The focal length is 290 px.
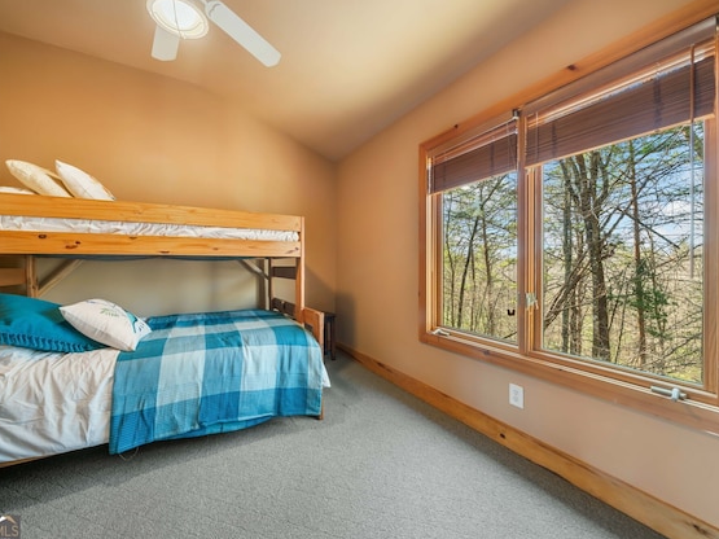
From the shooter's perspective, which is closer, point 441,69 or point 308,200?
point 441,69

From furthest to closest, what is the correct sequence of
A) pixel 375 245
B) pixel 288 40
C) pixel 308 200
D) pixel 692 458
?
pixel 308 200 → pixel 375 245 → pixel 288 40 → pixel 692 458

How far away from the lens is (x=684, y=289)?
1.13 meters

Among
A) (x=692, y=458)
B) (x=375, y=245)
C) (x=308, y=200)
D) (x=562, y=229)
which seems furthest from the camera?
(x=308, y=200)

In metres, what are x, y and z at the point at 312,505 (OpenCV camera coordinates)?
(-0.20, 1.00, 1.23)

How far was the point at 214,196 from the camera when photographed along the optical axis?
2.83 m

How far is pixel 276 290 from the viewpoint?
3.20 m

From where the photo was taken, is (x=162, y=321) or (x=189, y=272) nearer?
(x=162, y=321)

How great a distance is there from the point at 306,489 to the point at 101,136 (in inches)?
122

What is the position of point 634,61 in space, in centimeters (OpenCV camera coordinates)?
(111, -84, 119)

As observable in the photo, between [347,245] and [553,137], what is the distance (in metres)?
2.15

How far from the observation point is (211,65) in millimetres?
2298

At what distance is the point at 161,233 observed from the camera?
1755 millimetres

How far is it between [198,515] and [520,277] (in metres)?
1.89

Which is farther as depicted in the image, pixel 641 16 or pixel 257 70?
pixel 257 70

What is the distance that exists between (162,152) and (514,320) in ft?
10.5

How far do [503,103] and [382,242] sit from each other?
4.55 ft

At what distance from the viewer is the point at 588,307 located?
1.42 m

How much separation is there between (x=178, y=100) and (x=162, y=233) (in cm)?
171

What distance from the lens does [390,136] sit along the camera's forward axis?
2.57 meters

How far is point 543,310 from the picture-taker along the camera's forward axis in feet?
5.19

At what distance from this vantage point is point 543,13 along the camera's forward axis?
4.69ft

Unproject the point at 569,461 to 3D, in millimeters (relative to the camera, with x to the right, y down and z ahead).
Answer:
(972, 894, 1380)
